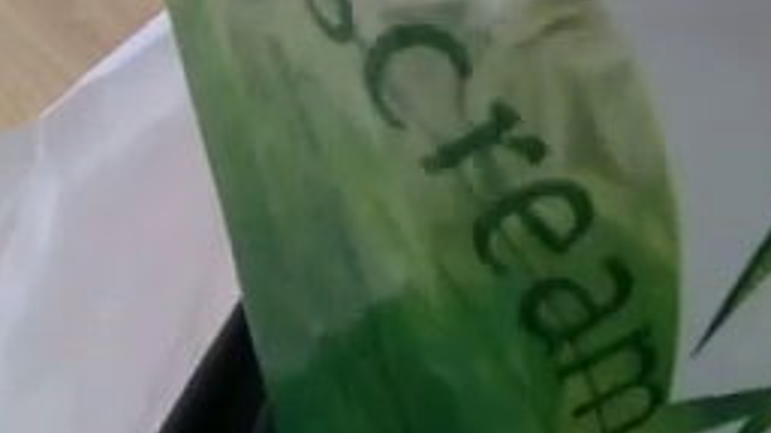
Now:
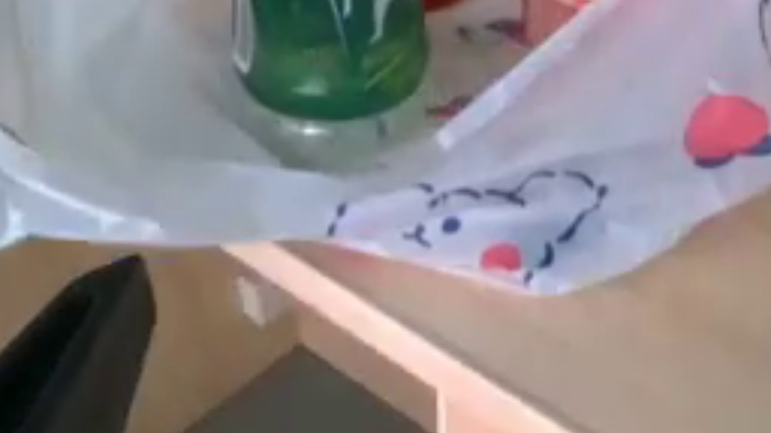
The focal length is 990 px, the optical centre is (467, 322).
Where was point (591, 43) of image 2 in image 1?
out of view
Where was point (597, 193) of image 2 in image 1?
out of view
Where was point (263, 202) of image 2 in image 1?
out of view
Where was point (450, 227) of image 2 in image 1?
out of view
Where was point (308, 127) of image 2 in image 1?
out of view
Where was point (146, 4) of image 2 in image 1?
out of view
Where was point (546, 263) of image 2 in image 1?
out of view
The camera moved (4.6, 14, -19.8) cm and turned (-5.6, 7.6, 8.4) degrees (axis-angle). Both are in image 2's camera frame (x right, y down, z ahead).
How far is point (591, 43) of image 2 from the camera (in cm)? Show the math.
Same point in image 1: out of view, so can't triangulate
Estimated depth ≈ 31.1 cm
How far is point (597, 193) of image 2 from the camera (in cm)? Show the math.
Same point in image 1: out of view, so can't triangulate
Estimated depth ≈ 29.4 cm
